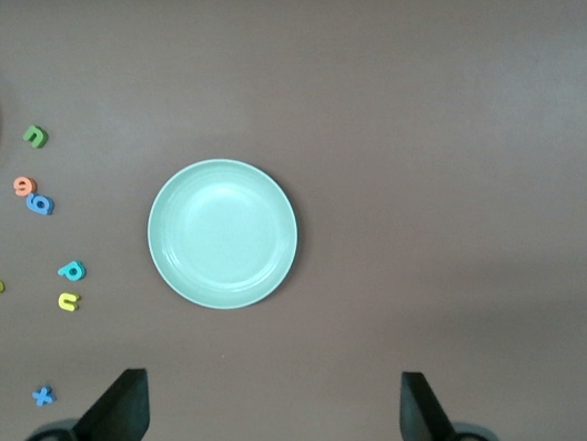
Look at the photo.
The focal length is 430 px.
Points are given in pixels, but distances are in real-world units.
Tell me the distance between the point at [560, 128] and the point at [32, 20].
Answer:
It's about 71.5 cm.
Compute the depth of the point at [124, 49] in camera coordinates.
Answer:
The depth is 57.7 cm.
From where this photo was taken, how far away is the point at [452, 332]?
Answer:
Around 58.9 cm.
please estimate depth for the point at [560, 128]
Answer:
The point at [560, 128] sits about 55.3 cm away.
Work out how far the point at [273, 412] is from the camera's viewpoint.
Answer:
Roughly 61.8 cm from the viewpoint.
